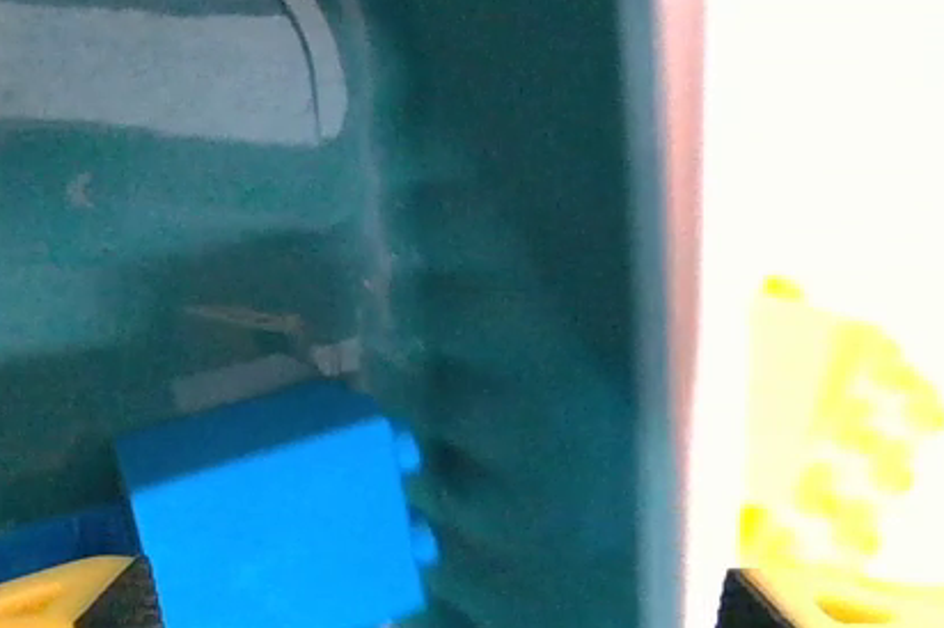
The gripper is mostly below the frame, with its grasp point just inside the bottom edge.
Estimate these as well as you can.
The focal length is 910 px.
Question: How far do you have to raise or lower the gripper, in its own frame, to point straight at the dark teal container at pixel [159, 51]? I need it in mm.
Answer: up 41

Question: Quick one: is the blue lego at pixel [287, 544] leftward of the tool tip? Return a boolean.
Answer: True

Question: How far ahead of the fingertips is the dark teal container, measured along the gripper's pointing direction? I need it in mm. Number only.
Answer: 79

